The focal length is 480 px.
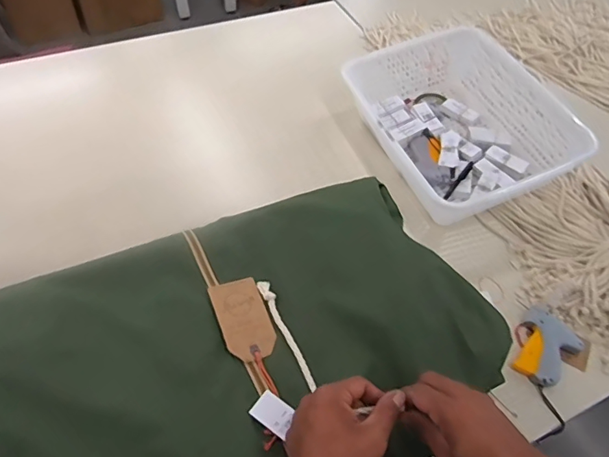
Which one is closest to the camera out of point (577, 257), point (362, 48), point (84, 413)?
point (84, 413)

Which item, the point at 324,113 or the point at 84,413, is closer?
the point at 84,413

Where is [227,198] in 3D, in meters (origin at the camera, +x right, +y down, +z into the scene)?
(-0.150, -0.058, 0.929)

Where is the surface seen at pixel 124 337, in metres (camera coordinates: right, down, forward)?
(-0.188, 0.113, 0.497)

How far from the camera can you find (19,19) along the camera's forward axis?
7.578 feet

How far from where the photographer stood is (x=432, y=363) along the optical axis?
530 mm

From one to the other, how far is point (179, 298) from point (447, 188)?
61.1cm

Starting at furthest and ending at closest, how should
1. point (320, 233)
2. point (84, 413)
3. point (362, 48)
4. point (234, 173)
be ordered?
point (362, 48) → point (234, 173) → point (320, 233) → point (84, 413)

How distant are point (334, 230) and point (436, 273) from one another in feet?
0.448

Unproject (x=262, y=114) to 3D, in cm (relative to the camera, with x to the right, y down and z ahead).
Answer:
(-9.8, -26.4, 110.1)

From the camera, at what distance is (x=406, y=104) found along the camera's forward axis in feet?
3.466

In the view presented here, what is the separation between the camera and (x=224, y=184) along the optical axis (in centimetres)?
95.7

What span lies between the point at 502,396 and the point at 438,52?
75.8 cm

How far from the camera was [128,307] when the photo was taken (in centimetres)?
51.7

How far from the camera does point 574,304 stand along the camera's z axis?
0.808 meters

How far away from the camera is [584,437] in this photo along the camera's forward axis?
1.639 meters

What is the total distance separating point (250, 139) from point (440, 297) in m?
0.624

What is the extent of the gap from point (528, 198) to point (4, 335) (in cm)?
89.1

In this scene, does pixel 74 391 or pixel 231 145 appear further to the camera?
pixel 231 145

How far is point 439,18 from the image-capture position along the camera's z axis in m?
1.371

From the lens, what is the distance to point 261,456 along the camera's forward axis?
1.548 feet

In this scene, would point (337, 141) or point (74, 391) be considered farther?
point (337, 141)

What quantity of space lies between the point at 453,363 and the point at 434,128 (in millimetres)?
619
